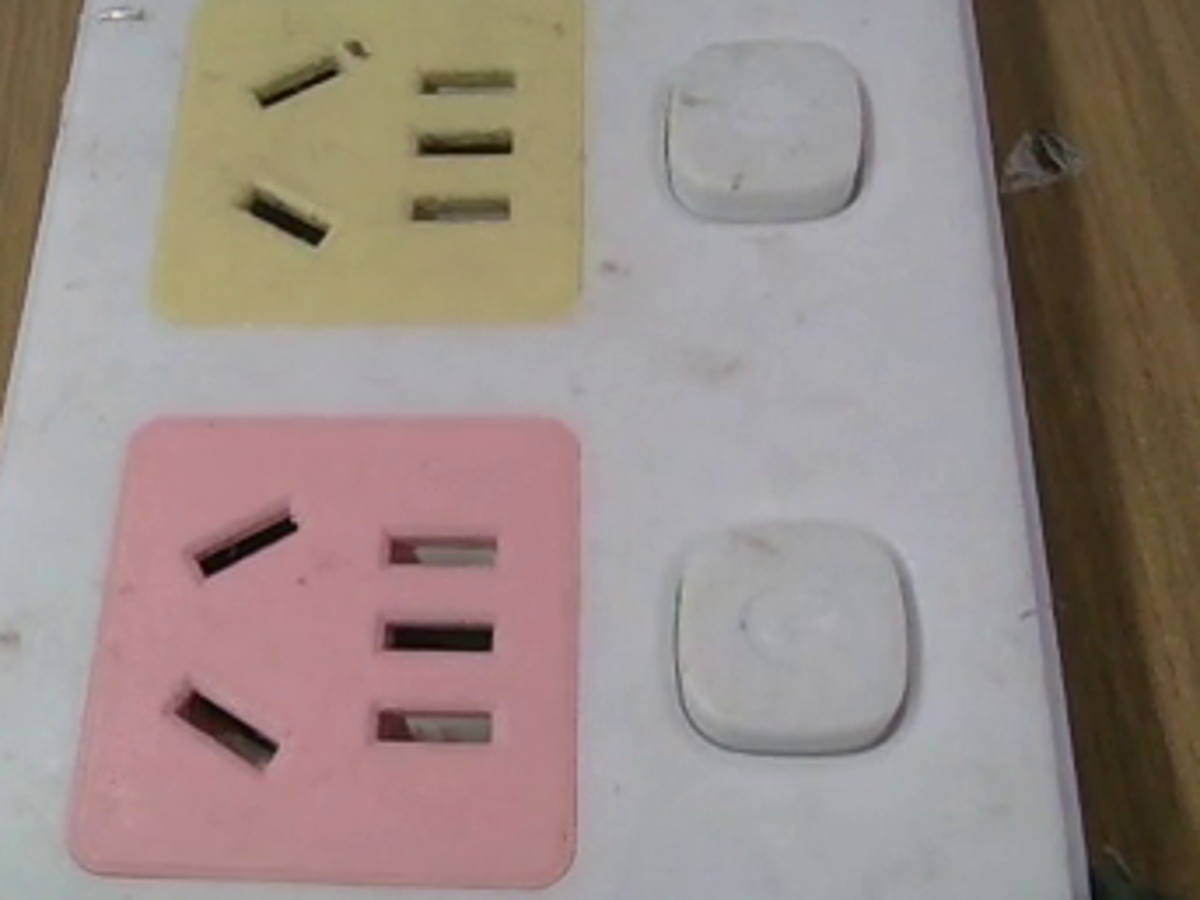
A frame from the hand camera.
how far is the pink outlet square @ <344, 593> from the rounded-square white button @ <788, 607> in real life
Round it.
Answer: ~3cm
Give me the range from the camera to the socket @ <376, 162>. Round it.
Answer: ~11cm
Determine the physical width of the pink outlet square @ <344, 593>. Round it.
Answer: ~3cm
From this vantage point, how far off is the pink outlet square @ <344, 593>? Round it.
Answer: ~10cm
